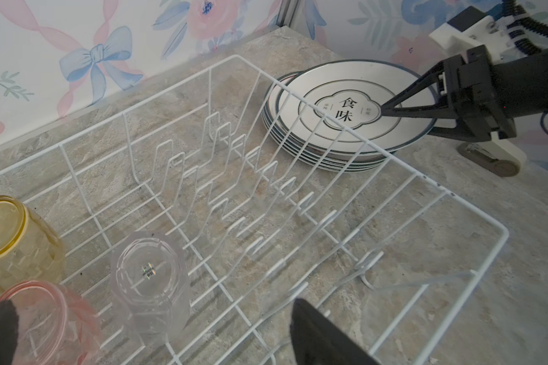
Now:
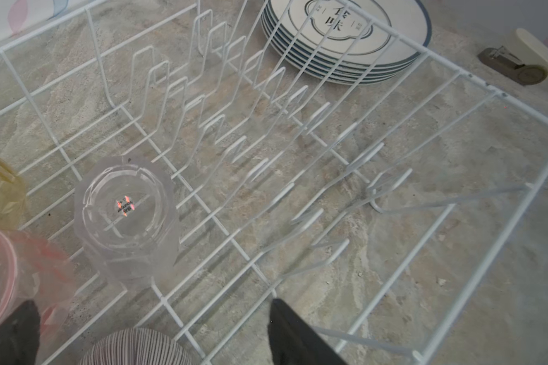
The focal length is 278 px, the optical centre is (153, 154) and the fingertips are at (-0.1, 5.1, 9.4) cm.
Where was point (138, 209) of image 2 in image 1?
[158, 273]
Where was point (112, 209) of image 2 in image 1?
[137, 273]
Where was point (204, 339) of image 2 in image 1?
out of view
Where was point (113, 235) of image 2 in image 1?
[136, 294]
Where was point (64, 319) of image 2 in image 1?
out of view
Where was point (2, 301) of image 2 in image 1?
[56, 340]
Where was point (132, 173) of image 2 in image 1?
[154, 245]
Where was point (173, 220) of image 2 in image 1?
[184, 285]
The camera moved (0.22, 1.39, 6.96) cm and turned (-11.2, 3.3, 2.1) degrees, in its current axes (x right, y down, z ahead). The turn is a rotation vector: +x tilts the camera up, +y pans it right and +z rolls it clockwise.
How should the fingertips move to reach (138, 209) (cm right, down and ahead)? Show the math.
In image 1: (158, 273)
Lens distortion: small
Corrected for the turn = (158, 273) rotated by (11.2, -3.3, -2.1) degrees = (145, 213)
Parallax in x = 145 - 138 = 7 px, too small to triangulate
Depth by eye ≈ 17.8 cm
Right of the camera ≈ -0.9 cm
Down from the camera ≈ 3.2 cm
From the fingertips = (right, down, depth) - fingertips = (-0.9, 3.2, 17.8) - (-0.1, 5.1, 9.4) = (-0.8, -1.9, 8.4) cm
Between the fingers? no
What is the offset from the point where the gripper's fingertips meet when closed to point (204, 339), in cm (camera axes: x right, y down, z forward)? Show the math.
In image 1: out of view, so can't triangulate
Depth by eye ≈ 24.1 cm
Right of the camera ≈ 4.4 cm
Down from the camera ≈ 15.0 cm
From the fingertips = (right, down, depth) - fingertips = (4.4, 15.0, 24.1) - (-0.1, 5.1, 9.4) = (4.5, 9.9, 14.7) cm
Between the fingers? no
